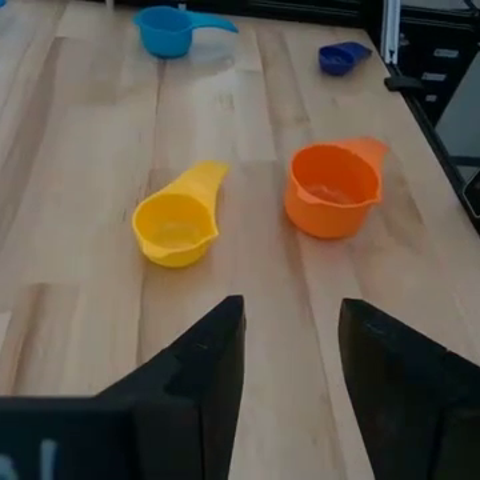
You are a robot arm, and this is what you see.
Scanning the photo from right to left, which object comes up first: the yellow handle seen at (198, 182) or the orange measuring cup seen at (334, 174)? The orange measuring cup.
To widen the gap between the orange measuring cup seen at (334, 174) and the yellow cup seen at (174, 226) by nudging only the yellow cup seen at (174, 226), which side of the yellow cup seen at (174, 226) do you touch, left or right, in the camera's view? Right.
